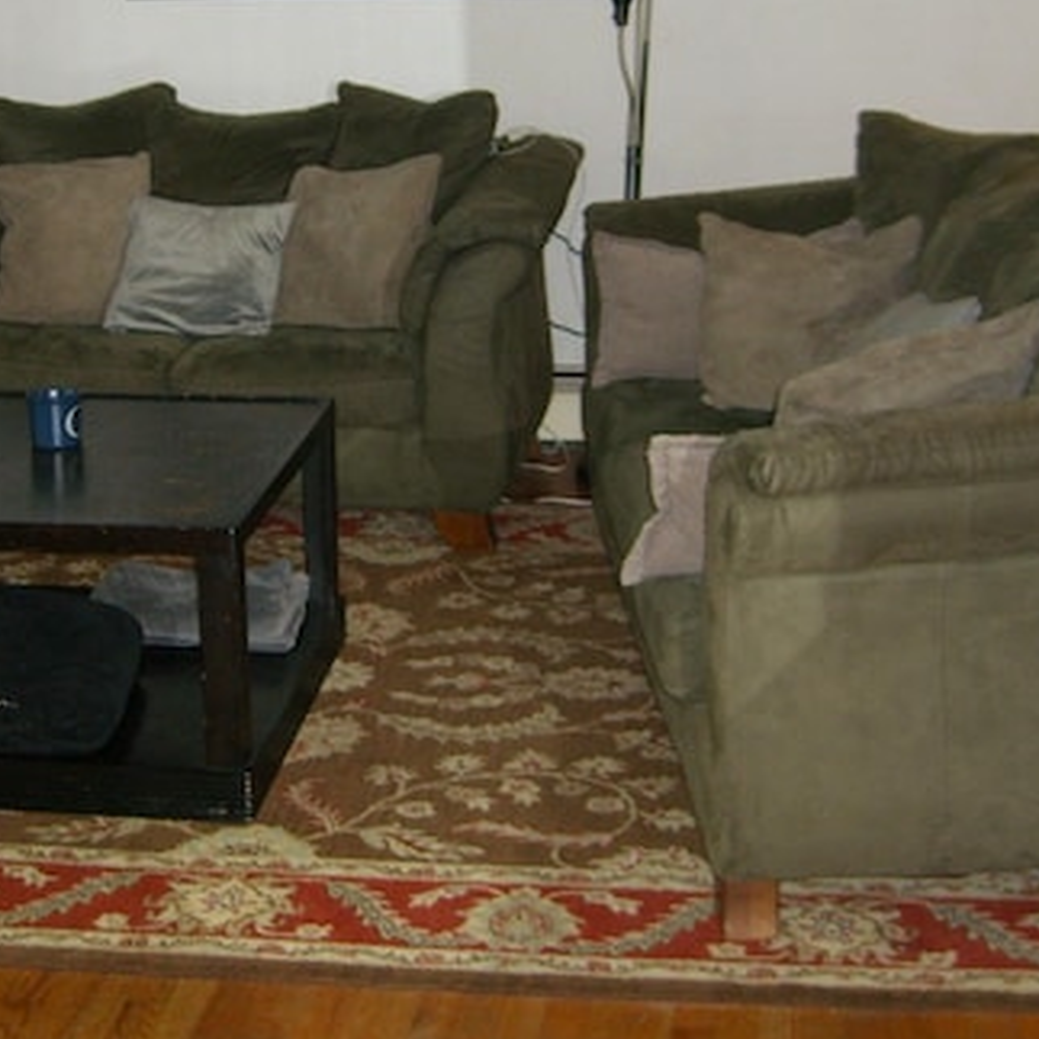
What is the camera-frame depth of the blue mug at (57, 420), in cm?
416.0
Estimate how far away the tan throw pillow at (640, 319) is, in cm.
487.5
